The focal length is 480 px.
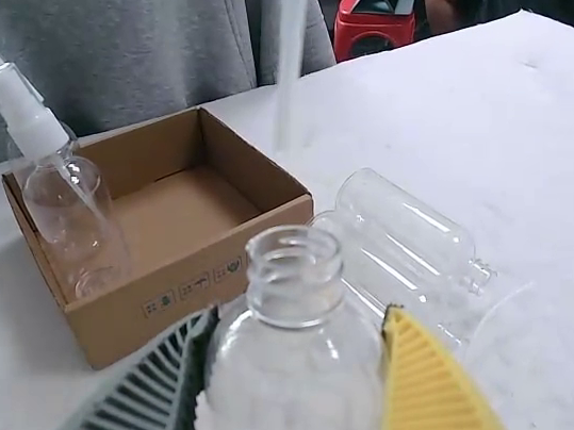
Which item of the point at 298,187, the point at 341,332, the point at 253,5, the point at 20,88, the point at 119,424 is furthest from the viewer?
the point at 253,5

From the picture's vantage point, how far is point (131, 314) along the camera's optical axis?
0.863 ft

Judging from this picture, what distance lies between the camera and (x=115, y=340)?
0.266 metres

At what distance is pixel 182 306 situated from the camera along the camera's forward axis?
0.284 meters

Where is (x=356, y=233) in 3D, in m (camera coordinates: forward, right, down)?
(0.348, 0.050, 0.013)

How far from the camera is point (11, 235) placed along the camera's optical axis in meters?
0.375

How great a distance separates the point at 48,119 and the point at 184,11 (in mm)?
256

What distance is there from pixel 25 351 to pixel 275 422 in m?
0.242

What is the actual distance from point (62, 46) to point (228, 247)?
279 millimetres

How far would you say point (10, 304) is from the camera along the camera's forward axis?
0.316 metres

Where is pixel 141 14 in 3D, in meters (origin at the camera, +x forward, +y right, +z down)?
(0.438, -0.132, -0.182)

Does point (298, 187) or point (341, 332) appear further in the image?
point (298, 187)

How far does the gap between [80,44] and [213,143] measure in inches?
6.11

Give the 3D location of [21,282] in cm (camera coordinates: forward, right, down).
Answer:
(33.3, -18.7, 4.8)

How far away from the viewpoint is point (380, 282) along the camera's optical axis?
0.310 meters

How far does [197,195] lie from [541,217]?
10.24 inches

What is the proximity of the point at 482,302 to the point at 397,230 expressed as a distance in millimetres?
78

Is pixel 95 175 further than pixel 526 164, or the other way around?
pixel 526 164

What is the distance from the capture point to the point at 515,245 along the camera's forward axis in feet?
1.089

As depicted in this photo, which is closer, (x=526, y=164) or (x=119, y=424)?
(x=119, y=424)

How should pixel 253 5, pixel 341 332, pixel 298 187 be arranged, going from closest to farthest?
pixel 341 332 < pixel 298 187 < pixel 253 5

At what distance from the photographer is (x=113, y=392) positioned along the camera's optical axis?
3.51 inches

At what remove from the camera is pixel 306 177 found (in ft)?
1.334
